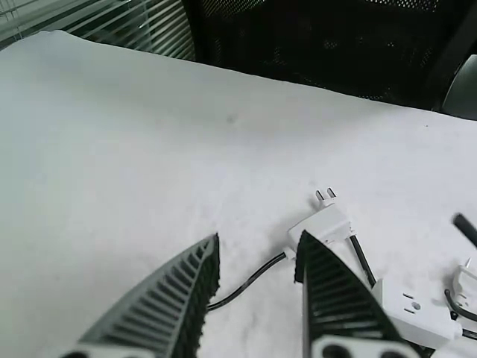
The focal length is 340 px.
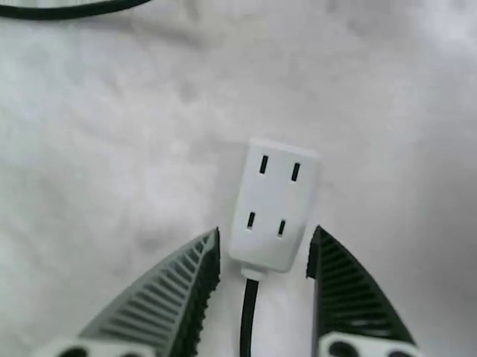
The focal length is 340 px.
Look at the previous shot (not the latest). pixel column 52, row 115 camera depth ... 32.3 centimetres
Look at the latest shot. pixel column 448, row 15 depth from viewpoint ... 11.9 centimetres
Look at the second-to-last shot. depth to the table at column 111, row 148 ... 30.0 centimetres
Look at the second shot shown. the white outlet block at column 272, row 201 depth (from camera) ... 12.5 centimetres
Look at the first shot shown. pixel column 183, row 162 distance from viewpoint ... 29.5 centimetres
